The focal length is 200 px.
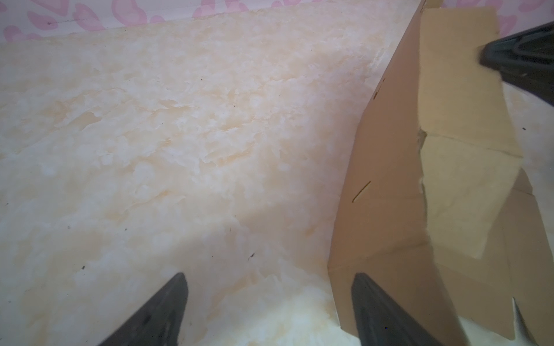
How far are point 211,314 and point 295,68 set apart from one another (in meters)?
0.37

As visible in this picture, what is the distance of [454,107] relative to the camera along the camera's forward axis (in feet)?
0.44

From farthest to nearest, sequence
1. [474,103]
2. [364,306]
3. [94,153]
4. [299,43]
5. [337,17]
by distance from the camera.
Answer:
[337,17] → [299,43] → [94,153] → [474,103] → [364,306]

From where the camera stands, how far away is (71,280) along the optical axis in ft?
0.60

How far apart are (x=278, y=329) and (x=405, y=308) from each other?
12.6cm

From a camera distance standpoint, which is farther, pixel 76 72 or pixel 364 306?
pixel 76 72

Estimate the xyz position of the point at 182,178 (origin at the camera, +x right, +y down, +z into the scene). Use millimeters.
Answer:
(-121, 7, 245)

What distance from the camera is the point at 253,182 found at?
25.3cm

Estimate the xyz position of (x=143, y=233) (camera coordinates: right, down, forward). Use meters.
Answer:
(-0.148, 0.063, 0.211)

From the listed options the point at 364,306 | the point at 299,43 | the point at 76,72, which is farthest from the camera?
the point at 299,43

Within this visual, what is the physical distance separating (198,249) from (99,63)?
0.35 metres

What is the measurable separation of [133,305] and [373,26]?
63.3 centimetres

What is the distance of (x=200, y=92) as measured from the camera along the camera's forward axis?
1.035ft

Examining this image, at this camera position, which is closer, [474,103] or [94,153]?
[474,103]

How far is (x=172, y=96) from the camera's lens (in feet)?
1.00

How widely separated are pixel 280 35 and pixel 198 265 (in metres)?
0.43

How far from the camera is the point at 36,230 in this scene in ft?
0.66

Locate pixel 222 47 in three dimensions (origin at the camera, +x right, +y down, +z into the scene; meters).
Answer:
(-0.107, -0.227, 0.375)

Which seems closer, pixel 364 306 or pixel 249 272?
pixel 364 306

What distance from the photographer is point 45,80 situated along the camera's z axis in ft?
0.97

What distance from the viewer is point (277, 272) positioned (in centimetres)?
20.9

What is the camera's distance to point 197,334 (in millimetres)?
178

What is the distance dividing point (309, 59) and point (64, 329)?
0.47m
